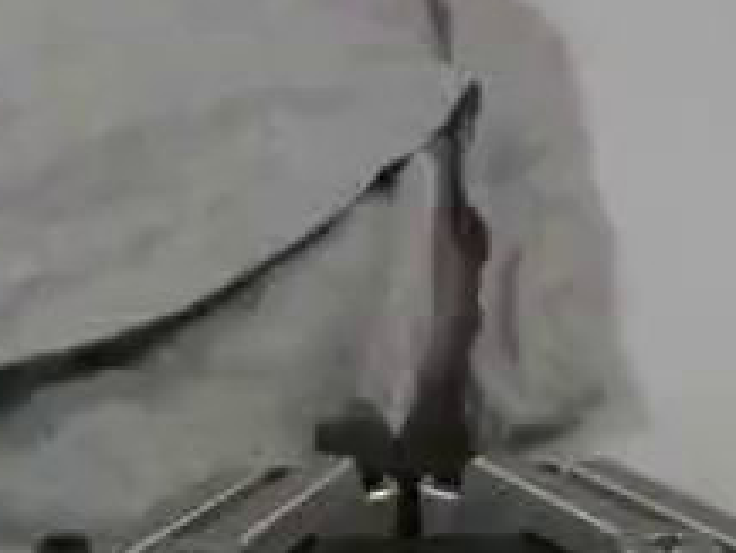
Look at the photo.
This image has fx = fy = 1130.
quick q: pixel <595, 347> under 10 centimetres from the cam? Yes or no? no
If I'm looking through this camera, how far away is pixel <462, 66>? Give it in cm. 35.5 centimetres
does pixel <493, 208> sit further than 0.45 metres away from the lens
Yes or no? no
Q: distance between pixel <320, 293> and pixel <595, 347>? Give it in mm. 64 millimetres
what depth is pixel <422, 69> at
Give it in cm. 34.5 centimetres
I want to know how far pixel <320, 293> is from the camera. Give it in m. 0.263 metres
